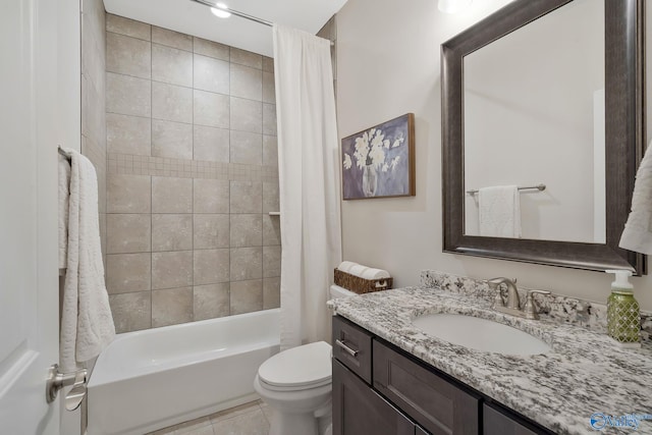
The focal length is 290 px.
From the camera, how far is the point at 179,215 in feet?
7.70

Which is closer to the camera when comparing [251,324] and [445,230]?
[445,230]

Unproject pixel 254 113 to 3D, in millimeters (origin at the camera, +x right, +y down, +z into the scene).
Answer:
(-655, -948, 2621)

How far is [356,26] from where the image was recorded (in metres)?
1.93

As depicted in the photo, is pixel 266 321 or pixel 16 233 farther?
pixel 266 321

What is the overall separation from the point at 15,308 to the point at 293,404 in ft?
3.93

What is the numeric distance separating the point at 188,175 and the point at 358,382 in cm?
207

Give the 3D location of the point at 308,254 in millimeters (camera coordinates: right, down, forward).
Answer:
(-123, 254, 1985)

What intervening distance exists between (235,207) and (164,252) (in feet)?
2.18

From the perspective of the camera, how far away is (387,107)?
5.56ft

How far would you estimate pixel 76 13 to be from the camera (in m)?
1.37

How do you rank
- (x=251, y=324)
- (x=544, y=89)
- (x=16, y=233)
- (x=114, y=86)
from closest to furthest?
(x=16, y=233)
(x=544, y=89)
(x=114, y=86)
(x=251, y=324)

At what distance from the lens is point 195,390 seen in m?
1.77

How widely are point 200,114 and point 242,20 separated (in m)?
0.79

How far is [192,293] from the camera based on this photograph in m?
2.38

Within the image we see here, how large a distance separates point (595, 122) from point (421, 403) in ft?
3.20

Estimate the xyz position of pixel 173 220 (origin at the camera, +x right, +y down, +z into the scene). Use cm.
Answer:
(-123, 2, 232)

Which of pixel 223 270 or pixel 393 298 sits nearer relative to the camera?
pixel 393 298

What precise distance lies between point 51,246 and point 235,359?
5.07 feet

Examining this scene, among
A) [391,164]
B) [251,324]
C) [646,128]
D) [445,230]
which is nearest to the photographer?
[646,128]

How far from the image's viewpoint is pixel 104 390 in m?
1.54

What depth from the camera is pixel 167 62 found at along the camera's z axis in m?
2.29

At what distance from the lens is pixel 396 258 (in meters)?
1.65
